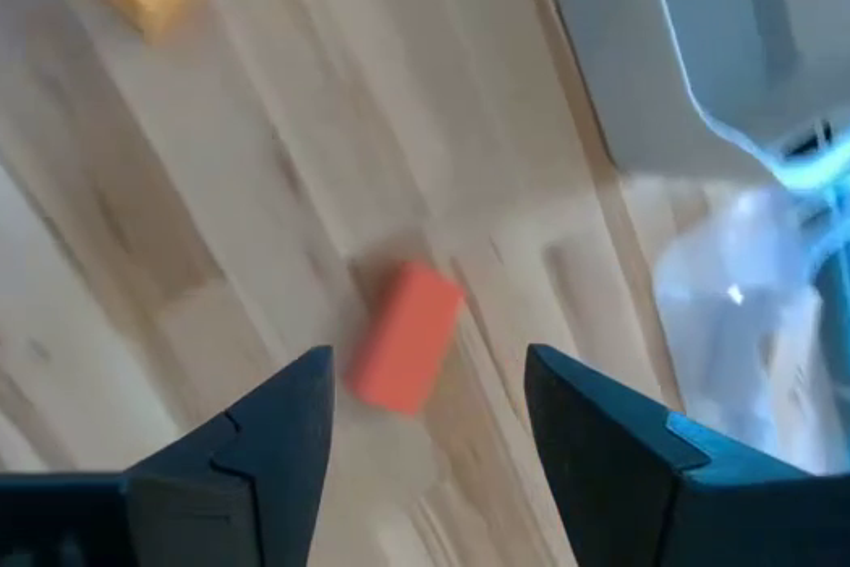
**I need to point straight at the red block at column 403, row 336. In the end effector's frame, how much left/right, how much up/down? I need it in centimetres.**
Left: 0.3 cm; down: 4.4 cm.

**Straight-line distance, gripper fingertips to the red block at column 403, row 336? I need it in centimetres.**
Approximately 11.1 cm.

